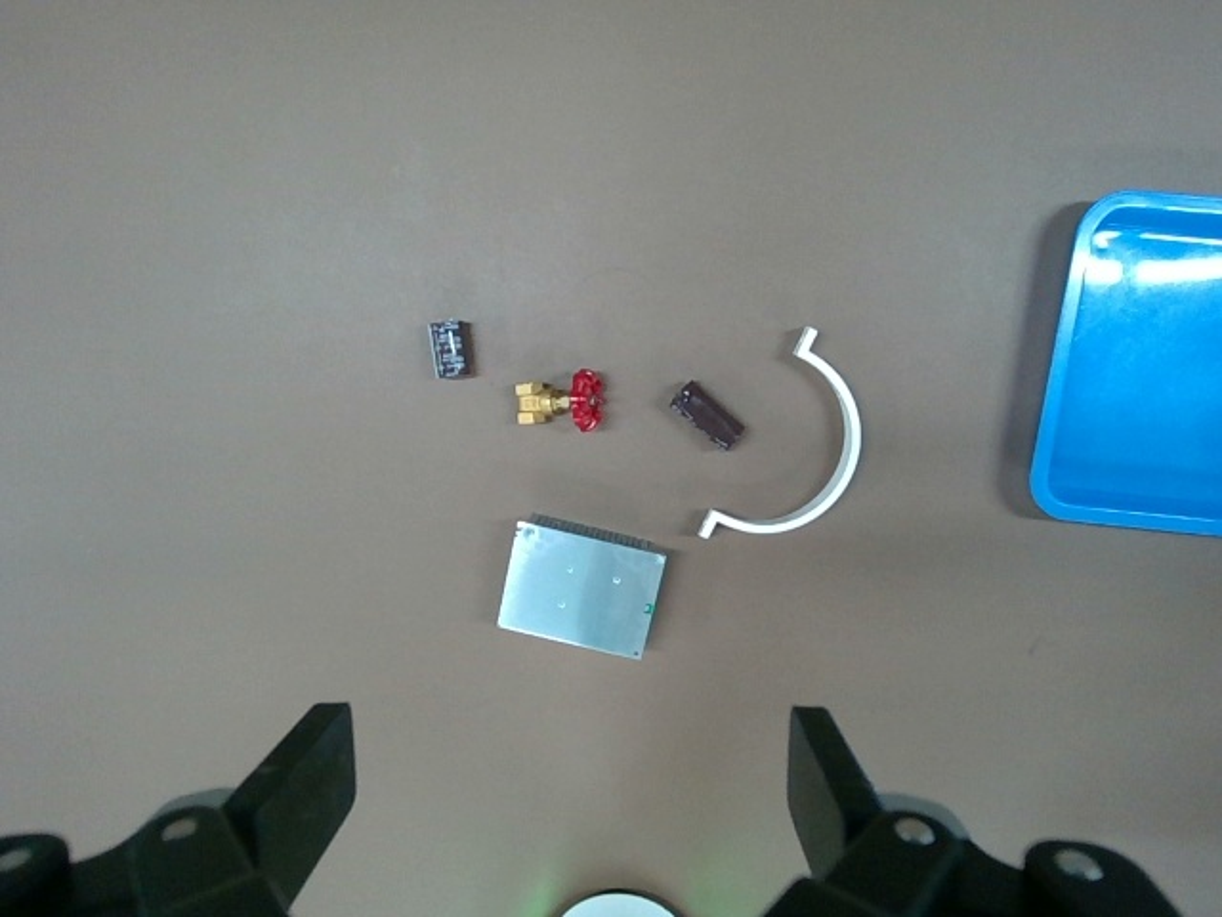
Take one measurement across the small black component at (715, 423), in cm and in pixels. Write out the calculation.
Actual span ≈ 6.3 cm
Edges: (681, 392), (736, 442)
Span in the image = √((736 − 681)² + (442 − 392)²) = 74 px
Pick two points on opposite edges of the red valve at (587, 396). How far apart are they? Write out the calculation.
Actual span ≈ 5.1 cm
Edges: (587, 369), (587, 430)
Span in the image = 430 − 369 = 61 px
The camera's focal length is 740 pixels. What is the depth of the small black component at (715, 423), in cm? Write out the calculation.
Distance from the camera = focal length × actual span ÷ span in the image = 740 × 6.3 ÷ 74 = 63.0 cm
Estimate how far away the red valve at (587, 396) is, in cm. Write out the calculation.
Distance from the camera = focal length × actual span ÷ span in the image = 740 × 5.1 ÷ 61 = 61.9 cm
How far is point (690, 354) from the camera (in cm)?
63.8
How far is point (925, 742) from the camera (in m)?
0.68
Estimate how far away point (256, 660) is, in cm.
70.8
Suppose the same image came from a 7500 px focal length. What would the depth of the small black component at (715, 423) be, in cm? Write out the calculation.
Distance from the camera = focal length × actual span ÷ span in the image = 7500 × 6.3 ÷ 74 = 638.5 cm
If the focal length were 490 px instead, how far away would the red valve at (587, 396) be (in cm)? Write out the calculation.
Distance from the camera = focal length × actual span ÷ span in the image = 490 × 5.1 ÷ 61 = 41.0 cm
